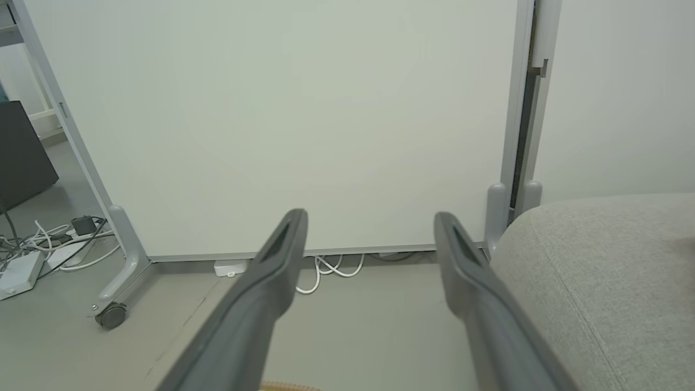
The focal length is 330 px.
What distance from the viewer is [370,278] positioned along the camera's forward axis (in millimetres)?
849

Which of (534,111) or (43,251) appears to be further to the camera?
(43,251)

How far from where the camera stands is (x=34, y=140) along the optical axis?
6.147 feet

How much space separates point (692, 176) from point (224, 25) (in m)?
1.055

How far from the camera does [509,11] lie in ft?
1.844

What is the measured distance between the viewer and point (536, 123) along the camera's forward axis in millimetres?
645

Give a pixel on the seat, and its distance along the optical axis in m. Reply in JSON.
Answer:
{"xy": [613, 286], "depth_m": 0.269}

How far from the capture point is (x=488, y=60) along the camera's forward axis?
604 mm

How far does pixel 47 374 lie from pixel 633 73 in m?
1.382

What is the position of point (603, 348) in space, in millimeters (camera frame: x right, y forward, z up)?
(204, 233, -123)

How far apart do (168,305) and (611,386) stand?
94.0cm

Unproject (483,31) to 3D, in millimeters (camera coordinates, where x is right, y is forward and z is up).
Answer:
(252, 583, 307)

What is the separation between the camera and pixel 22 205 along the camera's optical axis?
1.798m

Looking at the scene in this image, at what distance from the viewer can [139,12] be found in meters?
0.645

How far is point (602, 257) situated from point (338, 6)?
0.576 metres

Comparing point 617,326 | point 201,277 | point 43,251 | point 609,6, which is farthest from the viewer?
point 43,251

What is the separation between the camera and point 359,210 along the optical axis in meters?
0.792
